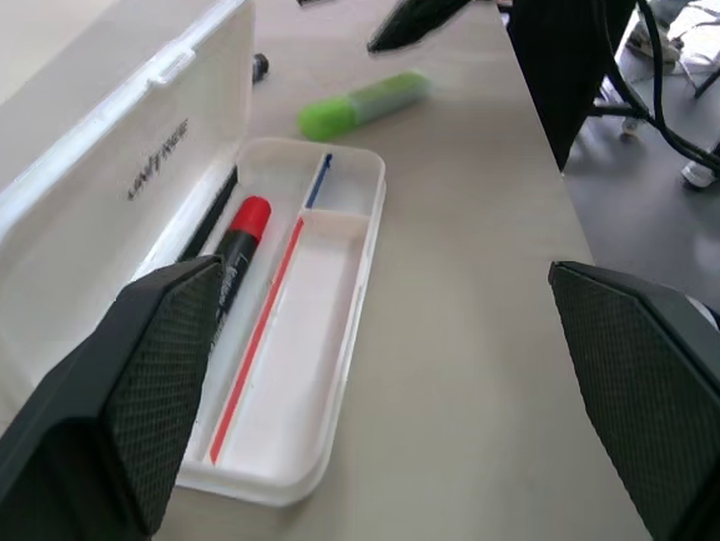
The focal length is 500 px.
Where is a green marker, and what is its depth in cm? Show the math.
Position in the image: (326, 119)
Edge pixels: (359, 90), (369, 120)
Apparent span = √((369 - 359)² + (120 - 90)²) = 32 px
Physical span ≈ 2.2 cm
Distance from the camera = focal length × physical span / apparent span = 500 × 2.2 / 32 = 34.4 cm
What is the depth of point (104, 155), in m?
0.156
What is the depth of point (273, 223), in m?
0.263
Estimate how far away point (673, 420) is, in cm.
6.4
